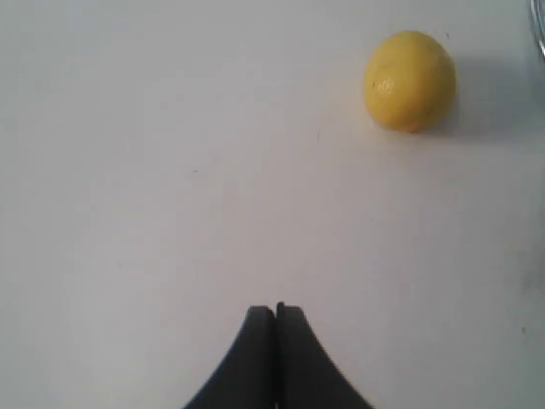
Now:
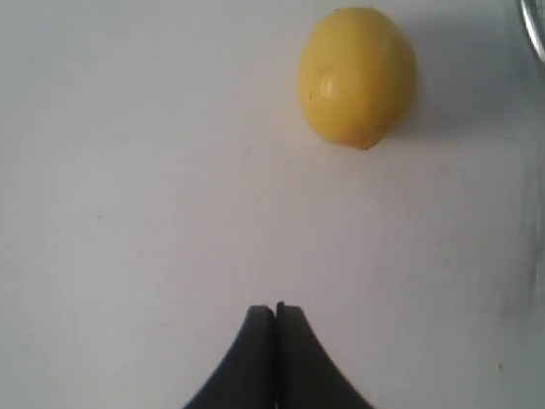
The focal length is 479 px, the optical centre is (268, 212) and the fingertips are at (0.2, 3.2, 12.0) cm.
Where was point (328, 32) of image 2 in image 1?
[390, 44]
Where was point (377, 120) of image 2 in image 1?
[424, 106]
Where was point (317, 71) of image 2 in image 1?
[380, 67]
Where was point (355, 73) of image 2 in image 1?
[410, 67]
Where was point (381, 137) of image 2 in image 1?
[426, 125]
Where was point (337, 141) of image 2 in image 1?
[390, 125]
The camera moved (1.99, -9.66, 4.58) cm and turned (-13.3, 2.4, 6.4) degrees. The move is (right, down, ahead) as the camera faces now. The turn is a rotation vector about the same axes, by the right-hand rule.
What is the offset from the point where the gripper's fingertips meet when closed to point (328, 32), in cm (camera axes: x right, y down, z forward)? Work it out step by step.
Same point in image 1: (390, 44)
Lens distortion: small
With the camera's turn undone = (390, 44) rotated by (13.3, -2.4, -6.4) degrees = (354, -106)
Parallax in y = -106 − 32 = -138 px
Pixels from centre = -106 − 212 = -318 px
Depth = (focal length × move down − pixels from centre × move ahead) / parallax = (479 × (-9.66) − (-318) × 4.58) / (-138) = (-4627.14 − (-1456.44)) / (-138) = -3170.7 / (-138) = 23.0 cm
Right of the camera = (x − centre x) × depth / focal length = (328 − 268) × 23.0 / 479 = 2.9 cm
Down from the camera = (y − centre y) × depth / focal length = (32 − 212) × 23.0 / 479 = -8.6 cm
From the fingertips = (right, down, depth) − fingertips = (2.9, -8.6, 23.0) − (0.2, 3.2, 12.0) = (2.7, -11.8, 11.0) cm
Would closing now pinch that exact spot? no
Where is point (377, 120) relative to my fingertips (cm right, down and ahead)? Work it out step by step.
Same point in image 1: (424, 106)
Lens distortion: small
With the camera's turn undone = (424, 106) rotated by (13.3, -2.4, -6.4) degrees = (395, -34)
Parallax in y = -34 − 120 = -154 px
Pixels from centre = -34 − 212 = -246 px
Depth = (focal length × move down − pixels from centre × move ahead) / parallax = (479 × (-9.66) − (-246) × 4.58) / (-154) = (-4627.14 − (-1126.68)) / (-154) = -3500.46 / (-154) = 22.7 cm
Right of the camera = (x − centre x) × depth / focal length = (377 − 268) × 22.7 / 479 = 5.2 cm
Down from the camera = (y − centre y) × depth / focal length = (120 − 212) × 22.7 / 479 = -4.4 cm
From the fingertips = (right, down, depth) − fingertips = (5.2, -4.4, 22.7) − (0.2, 3.2, 12.0) = (5.0, -7.6, 10.7) cm
Would closing now pinch that exact spot? no
